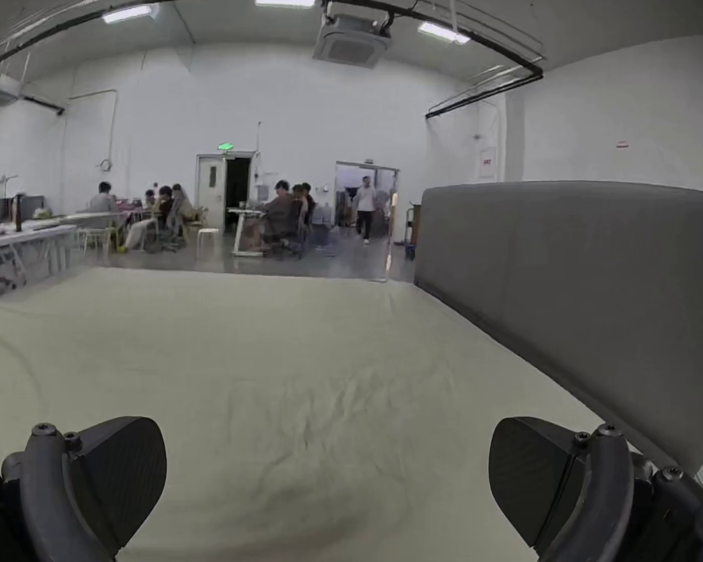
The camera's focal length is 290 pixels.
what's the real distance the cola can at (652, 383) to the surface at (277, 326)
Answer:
not visible
Find a grey padded headboard and give the pixel.
Answer:
(576, 290)
